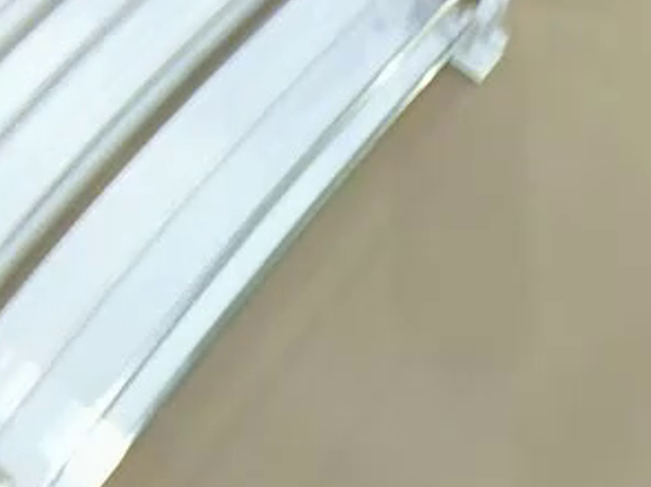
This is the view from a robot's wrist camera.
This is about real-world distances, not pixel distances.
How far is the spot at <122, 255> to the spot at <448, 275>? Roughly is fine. approx 12 cm
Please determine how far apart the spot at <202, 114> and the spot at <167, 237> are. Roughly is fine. 5 cm or so.
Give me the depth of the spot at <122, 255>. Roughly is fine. 28 cm from the camera.
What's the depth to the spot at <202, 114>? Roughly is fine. 31 cm.
